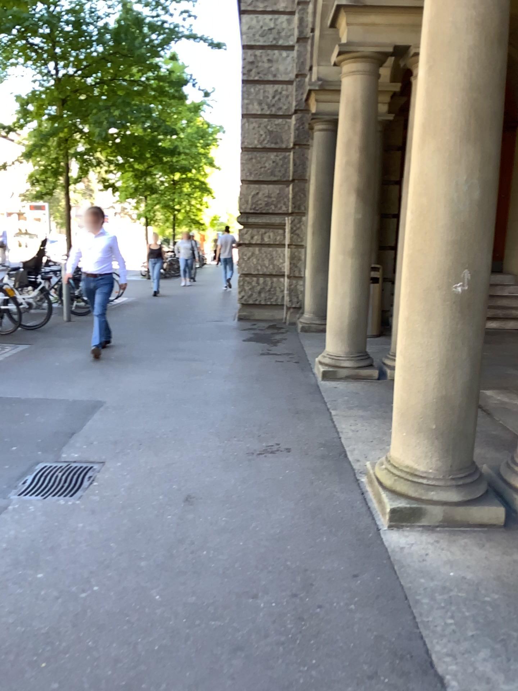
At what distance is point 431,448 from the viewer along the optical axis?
284 cm

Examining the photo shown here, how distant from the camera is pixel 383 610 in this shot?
217 cm

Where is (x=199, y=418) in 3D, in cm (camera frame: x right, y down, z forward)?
(-48, 60, 453)

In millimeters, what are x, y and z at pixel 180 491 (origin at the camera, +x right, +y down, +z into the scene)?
(-453, 844, 3236)

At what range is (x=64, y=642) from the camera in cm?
201

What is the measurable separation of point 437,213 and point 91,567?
7.36 feet

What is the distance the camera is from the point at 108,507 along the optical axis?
304 cm

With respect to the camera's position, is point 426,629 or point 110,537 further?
point 110,537

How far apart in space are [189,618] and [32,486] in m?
1.57

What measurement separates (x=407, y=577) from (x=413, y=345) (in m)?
1.07

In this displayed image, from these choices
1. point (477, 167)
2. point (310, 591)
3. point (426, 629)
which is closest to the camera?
point (426, 629)

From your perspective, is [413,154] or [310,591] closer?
[310,591]

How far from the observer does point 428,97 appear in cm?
259

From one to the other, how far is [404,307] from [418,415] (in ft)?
1.79

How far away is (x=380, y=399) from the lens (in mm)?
4922

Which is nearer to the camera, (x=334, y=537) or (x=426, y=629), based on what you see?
(x=426, y=629)

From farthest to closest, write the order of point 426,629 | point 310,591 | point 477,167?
point 477,167 → point 310,591 → point 426,629

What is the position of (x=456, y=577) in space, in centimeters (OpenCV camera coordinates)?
(82, 98, 237)

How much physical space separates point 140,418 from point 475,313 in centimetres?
281

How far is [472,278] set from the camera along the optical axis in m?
2.66

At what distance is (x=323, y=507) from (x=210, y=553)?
2.32 feet

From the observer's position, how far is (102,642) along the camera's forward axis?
79.0 inches

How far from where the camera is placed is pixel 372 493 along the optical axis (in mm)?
2975
